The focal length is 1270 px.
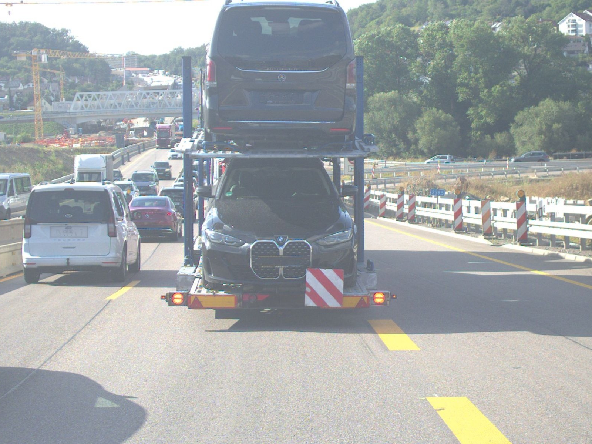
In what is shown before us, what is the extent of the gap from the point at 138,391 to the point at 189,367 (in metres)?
1.36

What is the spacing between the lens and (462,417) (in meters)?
8.81

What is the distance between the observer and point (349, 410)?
30.2ft

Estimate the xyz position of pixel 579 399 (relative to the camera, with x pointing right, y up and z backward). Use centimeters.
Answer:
(214, -133, -956)

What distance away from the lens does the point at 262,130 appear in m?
14.7

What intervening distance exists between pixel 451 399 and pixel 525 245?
24.2 metres

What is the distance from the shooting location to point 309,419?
875 cm

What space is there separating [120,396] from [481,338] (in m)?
4.84

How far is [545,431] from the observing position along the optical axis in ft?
27.3

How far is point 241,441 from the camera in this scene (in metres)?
8.01

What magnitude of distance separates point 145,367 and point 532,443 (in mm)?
4755

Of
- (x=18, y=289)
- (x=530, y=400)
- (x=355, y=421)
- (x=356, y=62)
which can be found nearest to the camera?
(x=355, y=421)

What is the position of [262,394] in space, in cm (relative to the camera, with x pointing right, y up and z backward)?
(-27, -135, -1002)

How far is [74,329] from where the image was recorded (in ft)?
49.1

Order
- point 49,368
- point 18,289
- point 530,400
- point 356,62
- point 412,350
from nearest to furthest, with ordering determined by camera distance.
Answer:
1. point 530,400
2. point 49,368
3. point 412,350
4. point 356,62
5. point 18,289

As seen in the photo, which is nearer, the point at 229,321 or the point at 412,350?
the point at 412,350

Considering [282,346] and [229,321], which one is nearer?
[282,346]

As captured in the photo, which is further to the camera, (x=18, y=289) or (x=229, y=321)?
(x=18, y=289)

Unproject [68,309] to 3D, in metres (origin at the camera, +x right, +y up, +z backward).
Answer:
(-3.19, -1.22, -17.80)

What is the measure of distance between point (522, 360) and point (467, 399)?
2.36 metres

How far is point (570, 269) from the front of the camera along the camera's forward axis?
24.8 meters

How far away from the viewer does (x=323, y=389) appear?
10.2 m

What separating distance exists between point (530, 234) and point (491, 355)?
22353 mm
